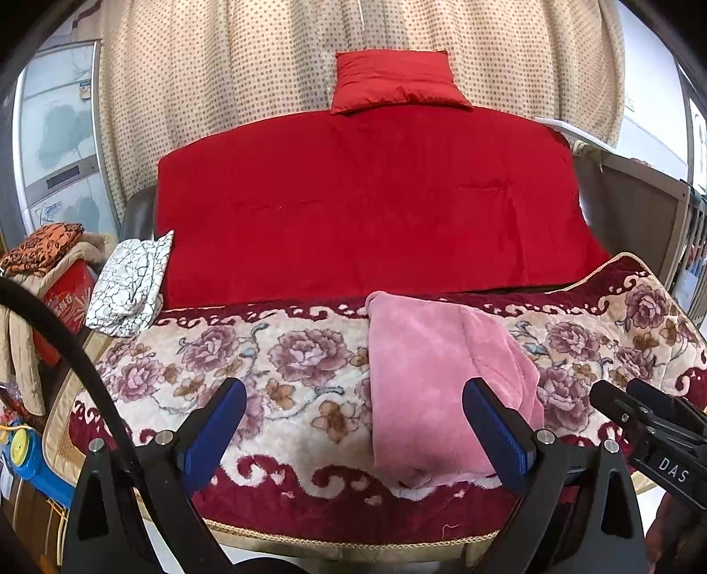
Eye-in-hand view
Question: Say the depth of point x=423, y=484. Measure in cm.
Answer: 24.0 cm.

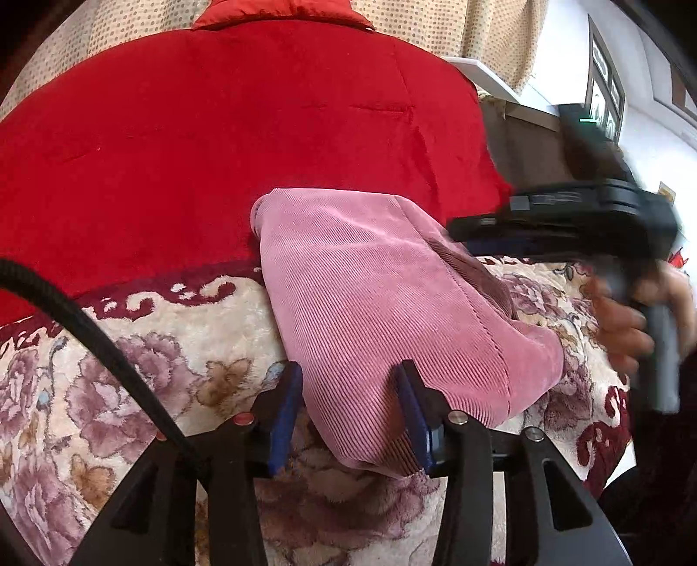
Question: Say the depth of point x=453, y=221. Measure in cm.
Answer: 17.7 cm.

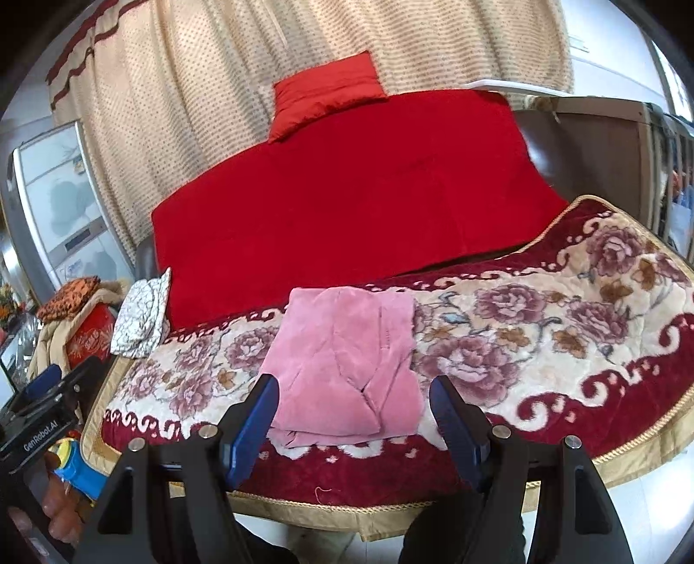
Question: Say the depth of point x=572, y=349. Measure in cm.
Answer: 28.1 cm.

